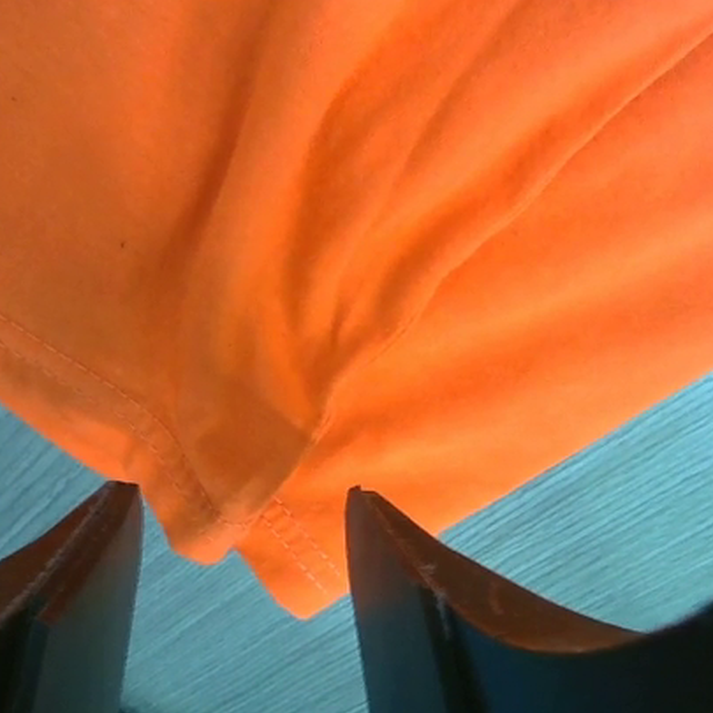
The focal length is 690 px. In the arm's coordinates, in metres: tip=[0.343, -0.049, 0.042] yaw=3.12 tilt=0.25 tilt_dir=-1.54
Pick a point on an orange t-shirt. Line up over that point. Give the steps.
Orange t-shirt: pixel (310, 199)
Going straight down, the gripper lands at: (242, 460)
Offset right in the image: about 0.014 m
Offset up in the image: about 0.059 m
Image right, in the arm's axes = (cos(yaw), sin(yaw)) = (cos(3.12), sin(3.12)) = (-1.000, 0.022)
Image up, in the arm's axes = (-sin(yaw), cos(yaw)) = (-0.022, -1.000)
Move = offset right * image right + offset up * image up = 0.014 * (-1.000, 0.022) + 0.059 * (-0.022, -1.000) = (-0.015, -0.059) m
Goal = tip + move = (0.343, -0.049) + (-0.015, -0.059) = (0.328, -0.108) m
Length of the move = sqrt((-0.015)^2 + (-0.059)^2) = 0.061 m
Lined up to begin with (within 0.02 m)? 0.061 >= 0.02, so no
